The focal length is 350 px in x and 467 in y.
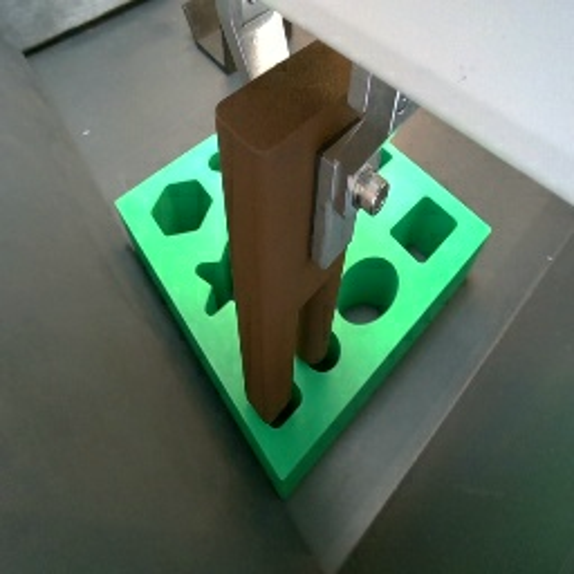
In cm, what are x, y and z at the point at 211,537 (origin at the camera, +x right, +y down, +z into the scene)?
(-3.7, 10.1, 19.0)

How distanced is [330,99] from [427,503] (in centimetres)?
18.1

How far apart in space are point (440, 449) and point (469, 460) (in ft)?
0.126

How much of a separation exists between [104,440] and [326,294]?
132 mm

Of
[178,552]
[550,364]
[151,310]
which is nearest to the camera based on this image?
[178,552]

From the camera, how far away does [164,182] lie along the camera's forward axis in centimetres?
31.7

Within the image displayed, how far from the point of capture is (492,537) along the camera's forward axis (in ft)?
0.482

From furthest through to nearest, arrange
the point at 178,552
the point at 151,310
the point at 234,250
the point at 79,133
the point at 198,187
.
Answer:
1. the point at 79,133
2. the point at 198,187
3. the point at 151,310
4. the point at 178,552
5. the point at 234,250

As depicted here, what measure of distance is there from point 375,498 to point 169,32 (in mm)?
553

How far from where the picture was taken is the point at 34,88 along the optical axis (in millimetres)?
445

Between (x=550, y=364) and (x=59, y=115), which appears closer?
(x=550, y=364)

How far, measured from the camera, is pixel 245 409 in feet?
0.738

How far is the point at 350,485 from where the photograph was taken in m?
0.251

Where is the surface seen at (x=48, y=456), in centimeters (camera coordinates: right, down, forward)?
(-10.8, 5.8, 16.2)

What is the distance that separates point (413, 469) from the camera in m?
0.249

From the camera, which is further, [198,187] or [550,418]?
[198,187]

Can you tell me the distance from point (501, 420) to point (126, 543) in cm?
20.9

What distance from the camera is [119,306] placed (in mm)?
271

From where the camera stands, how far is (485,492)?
6.74 inches

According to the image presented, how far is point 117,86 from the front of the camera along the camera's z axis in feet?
1.556

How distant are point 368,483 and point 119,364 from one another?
183mm

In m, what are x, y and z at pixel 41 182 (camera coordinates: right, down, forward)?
(-0.214, -0.072, 0.311)
